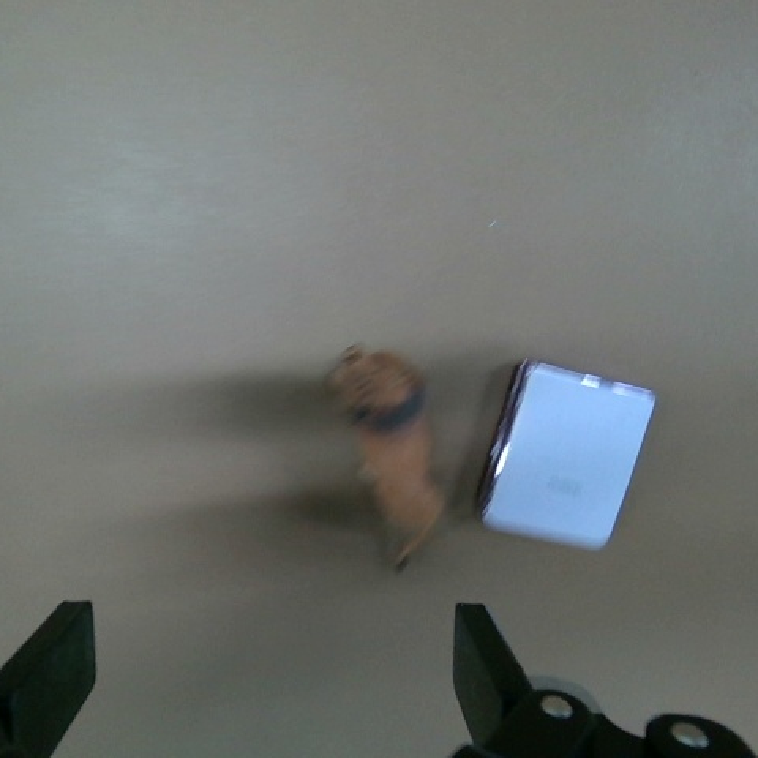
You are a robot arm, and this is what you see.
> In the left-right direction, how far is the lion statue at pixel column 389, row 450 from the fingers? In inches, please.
right 1.7 in
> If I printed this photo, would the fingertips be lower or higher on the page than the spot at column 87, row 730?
higher
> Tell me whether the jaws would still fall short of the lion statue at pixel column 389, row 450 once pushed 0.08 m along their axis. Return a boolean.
true
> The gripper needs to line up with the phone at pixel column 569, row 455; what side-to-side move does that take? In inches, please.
right 5.5 in
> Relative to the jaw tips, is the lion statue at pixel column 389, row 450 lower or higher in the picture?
higher
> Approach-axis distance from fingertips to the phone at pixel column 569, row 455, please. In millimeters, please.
~151 mm
